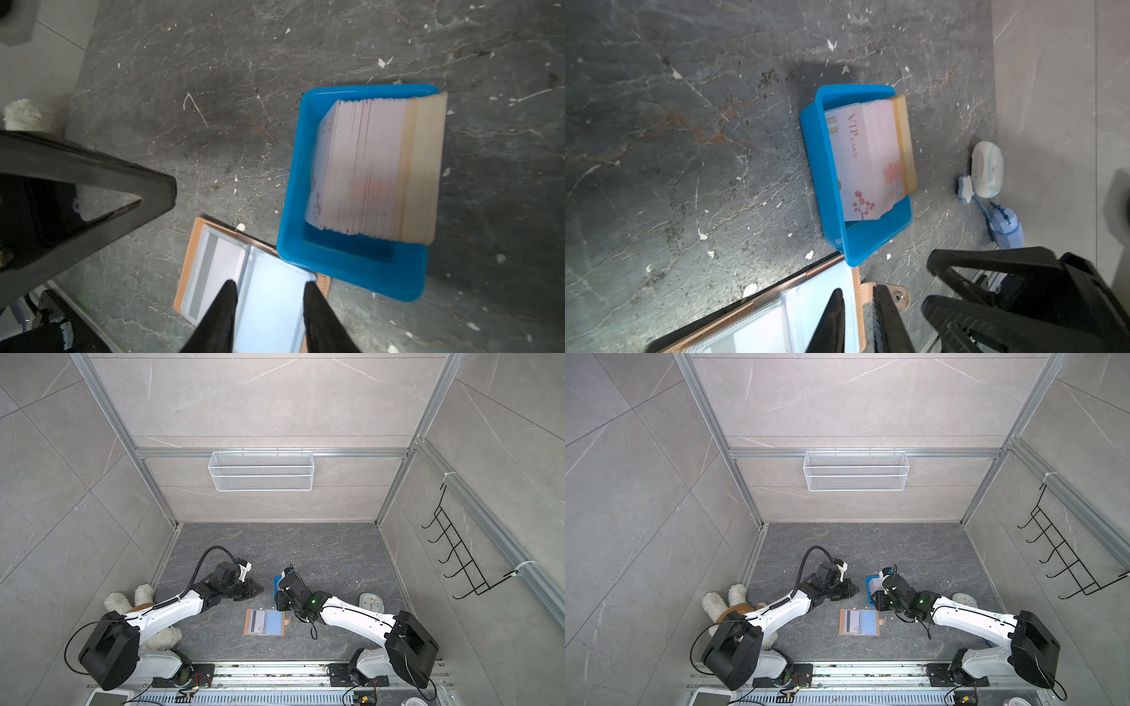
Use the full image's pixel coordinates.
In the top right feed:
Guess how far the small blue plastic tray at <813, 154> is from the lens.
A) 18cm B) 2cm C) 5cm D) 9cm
A)

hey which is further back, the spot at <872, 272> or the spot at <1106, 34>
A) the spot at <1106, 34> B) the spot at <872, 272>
A)

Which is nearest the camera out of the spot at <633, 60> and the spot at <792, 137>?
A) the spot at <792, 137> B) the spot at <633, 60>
B)

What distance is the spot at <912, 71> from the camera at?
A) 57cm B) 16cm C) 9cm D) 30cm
D)

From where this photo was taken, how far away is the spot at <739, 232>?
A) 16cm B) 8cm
A)

